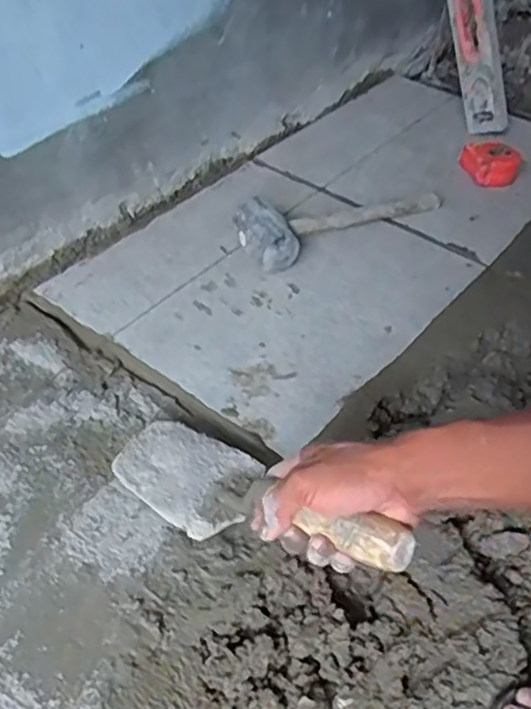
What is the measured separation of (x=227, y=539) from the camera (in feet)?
1.941

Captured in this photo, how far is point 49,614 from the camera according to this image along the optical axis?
545mm

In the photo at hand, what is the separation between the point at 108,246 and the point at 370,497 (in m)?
0.558

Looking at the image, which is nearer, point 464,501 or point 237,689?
point 464,501

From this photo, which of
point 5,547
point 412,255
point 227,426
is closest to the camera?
point 5,547

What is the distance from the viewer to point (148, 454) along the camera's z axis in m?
0.620

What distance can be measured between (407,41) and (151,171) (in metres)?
0.604

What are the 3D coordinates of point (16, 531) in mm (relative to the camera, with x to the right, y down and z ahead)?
(-218, 155, 600)

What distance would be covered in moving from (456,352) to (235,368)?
247 mm

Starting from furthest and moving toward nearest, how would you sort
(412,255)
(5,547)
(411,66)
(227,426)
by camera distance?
1. (411,66)
2. (412,255)
3. (227,426)
4. (5,547)

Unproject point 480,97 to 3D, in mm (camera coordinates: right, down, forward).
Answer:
(328, -391, 1027)

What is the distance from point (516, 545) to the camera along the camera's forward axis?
2.130ft

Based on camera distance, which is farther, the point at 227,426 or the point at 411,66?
the point at 411,66

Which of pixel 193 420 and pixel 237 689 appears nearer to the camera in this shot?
pixel 237 689

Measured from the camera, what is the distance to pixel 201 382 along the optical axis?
0.712 m

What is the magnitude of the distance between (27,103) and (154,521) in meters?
0.444

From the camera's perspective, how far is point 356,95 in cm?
116.6

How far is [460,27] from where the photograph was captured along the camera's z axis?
986 millimetres

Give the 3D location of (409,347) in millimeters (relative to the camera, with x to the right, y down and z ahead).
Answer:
(158, -7, 735)

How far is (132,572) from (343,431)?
0.243m

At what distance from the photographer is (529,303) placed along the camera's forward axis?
0.791 metres

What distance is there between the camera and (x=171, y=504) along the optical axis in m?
0.575

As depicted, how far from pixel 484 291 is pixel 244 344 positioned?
0.992 feet
